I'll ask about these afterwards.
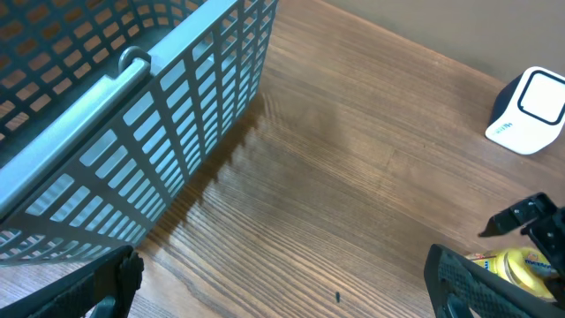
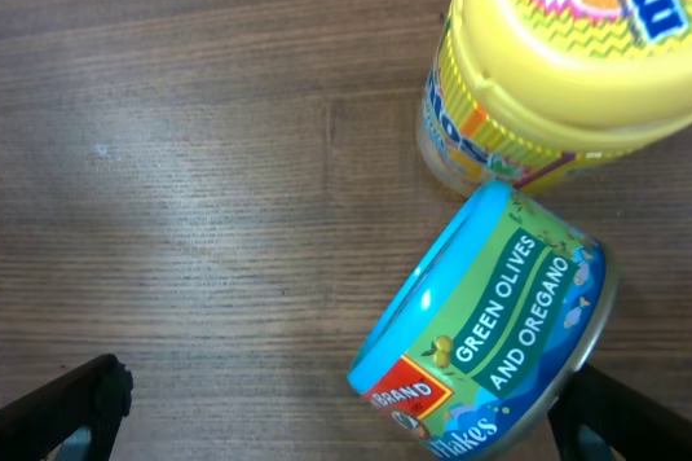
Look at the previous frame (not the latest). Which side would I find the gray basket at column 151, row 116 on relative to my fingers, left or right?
left
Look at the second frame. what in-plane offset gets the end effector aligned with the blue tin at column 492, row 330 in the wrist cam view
right 1.3 inches; up 0.6 inches
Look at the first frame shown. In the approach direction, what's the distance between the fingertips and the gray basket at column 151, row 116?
5.3 inches
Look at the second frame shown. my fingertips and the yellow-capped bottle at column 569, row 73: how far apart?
3.1 inches
